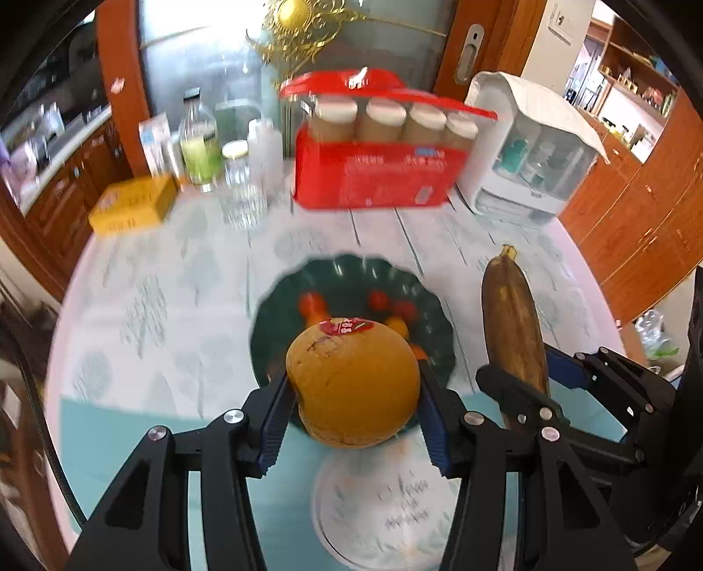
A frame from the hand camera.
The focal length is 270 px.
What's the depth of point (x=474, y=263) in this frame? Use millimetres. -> around 423 mm
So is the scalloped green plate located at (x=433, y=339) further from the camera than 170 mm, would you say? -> yes
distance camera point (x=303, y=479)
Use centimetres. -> around 23.8 cm
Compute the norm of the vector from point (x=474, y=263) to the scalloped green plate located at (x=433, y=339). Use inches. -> around 7.2 in
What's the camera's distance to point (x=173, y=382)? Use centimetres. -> around 26.7 cm
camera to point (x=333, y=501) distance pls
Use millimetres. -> around 229 mm
